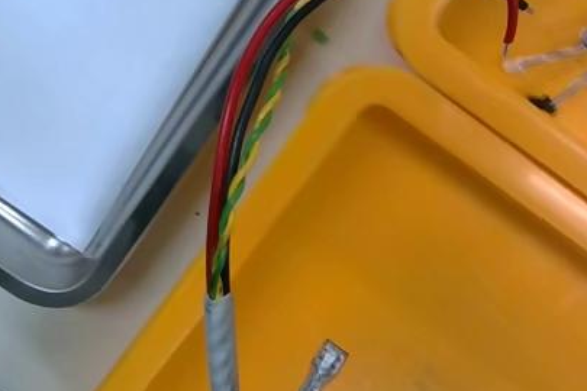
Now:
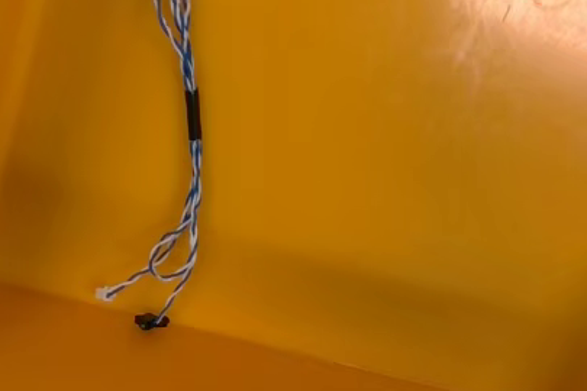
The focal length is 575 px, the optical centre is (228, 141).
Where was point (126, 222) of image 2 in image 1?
[555, 3]
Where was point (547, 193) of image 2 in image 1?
out of view
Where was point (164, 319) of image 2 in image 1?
[551, 104]
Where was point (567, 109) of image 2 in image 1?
out of view
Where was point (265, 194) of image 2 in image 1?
out of view
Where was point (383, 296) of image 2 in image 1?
out of view
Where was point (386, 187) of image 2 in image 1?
out of view
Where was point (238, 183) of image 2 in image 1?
out of view
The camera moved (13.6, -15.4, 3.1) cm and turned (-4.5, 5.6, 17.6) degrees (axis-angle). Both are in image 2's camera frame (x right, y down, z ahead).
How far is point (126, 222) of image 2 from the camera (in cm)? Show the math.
Same point in image 1: (555, 3)
Lens distortion: small
With the camera's turn undone = (555, 3) rotated by (4.5, -5.6, -17.6) degrees = (431, -121)
Shift in y = -121 - 222 = -343 px
Pixels from centre = -121 - 141 = -262 px
Depth = (focal length * move down - pixels from centre * move ahead) / shift = (575 * (-15.4) - (-262) * 3.1) / (-343) = (-8855 - (-812.2)) / (-343) = -8042.8 / (-343) = 23.4 cm
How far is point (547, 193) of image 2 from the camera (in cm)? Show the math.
Same point in image 1: out of view, so can't triangulate
Depth by eye ~ 24.3 cm
